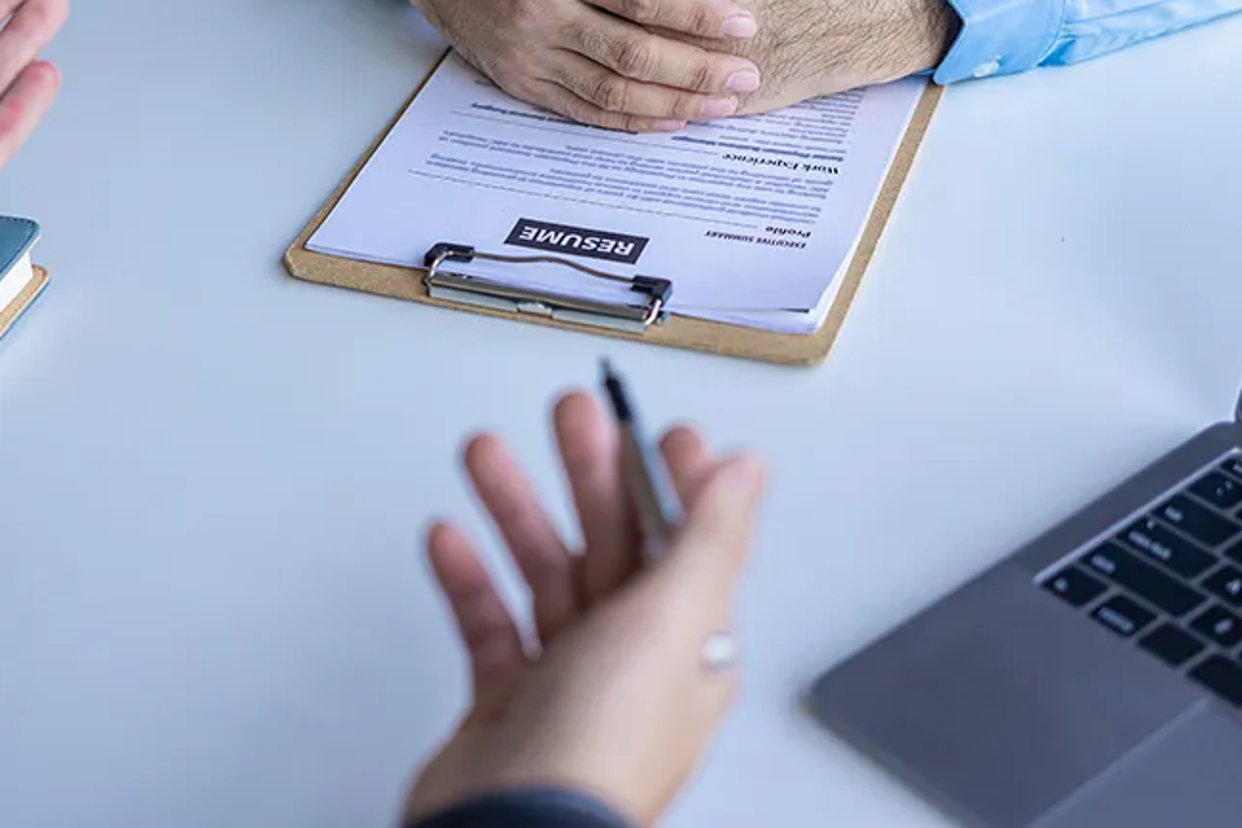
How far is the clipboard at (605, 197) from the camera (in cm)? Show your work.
Edges: (326, 201), (884, 230)
True size ≈ 31.7 cm
Apparent size = √((884 − 326)² + (230 − 201)²) = 559 px
Focal length ≈ 1780 px
Depth = focal length × true size / apparent size = 1780 × 31.7 / 559 = 100.9 cm
